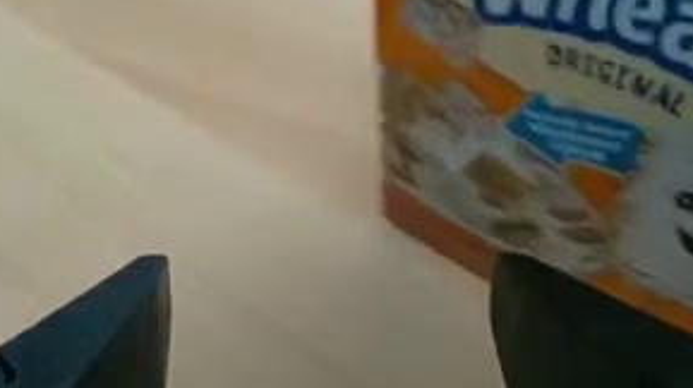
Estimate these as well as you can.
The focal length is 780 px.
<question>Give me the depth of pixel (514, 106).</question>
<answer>~4.6 inches</answer>
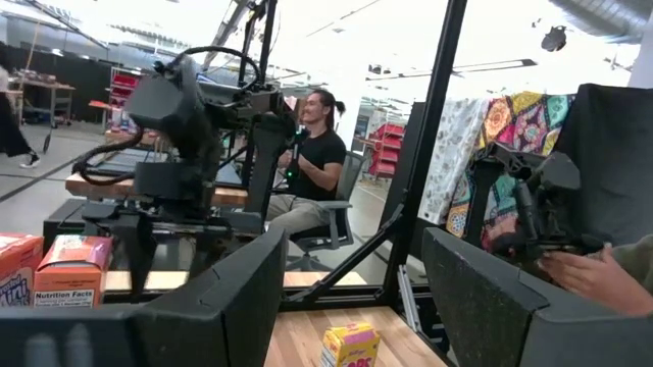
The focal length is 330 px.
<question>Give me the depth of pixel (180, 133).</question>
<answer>~13.0 inches</answer>
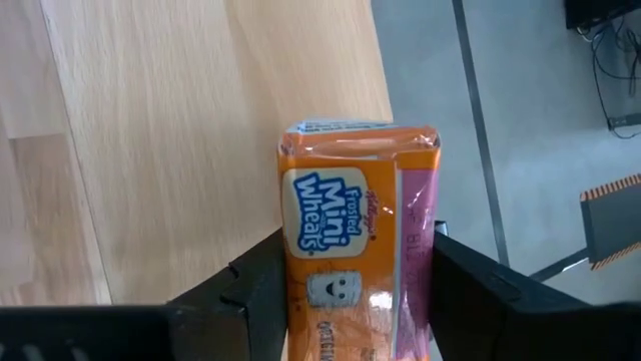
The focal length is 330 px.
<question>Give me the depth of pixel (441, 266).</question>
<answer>~3.2 inches</answer>
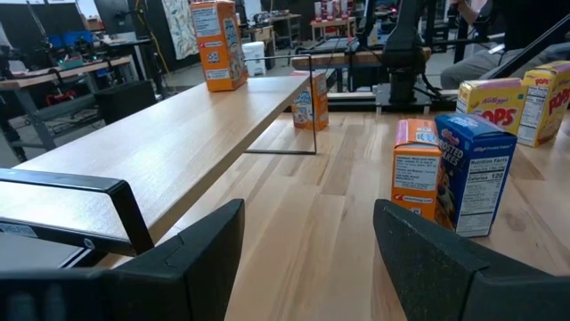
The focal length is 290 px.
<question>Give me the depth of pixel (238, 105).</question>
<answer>~14.3 inches</answer>
